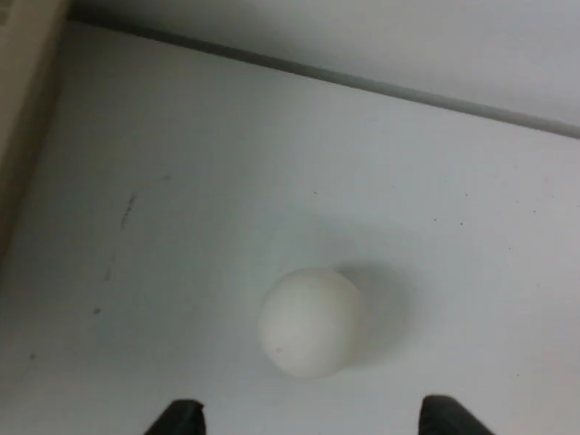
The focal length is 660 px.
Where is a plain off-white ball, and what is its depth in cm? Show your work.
Location: (313, 302)
Opposite edges: (311, 268), (311, 377)
Size in pixels = 377 - 268 = 109 px
Real size ~ 3.7 cm
Depth = focal length * real size / size in pixels = 660 * 3.7 / 109 = 22.4 cm
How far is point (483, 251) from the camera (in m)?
0.260
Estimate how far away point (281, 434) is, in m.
0.249
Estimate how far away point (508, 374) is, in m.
0.252
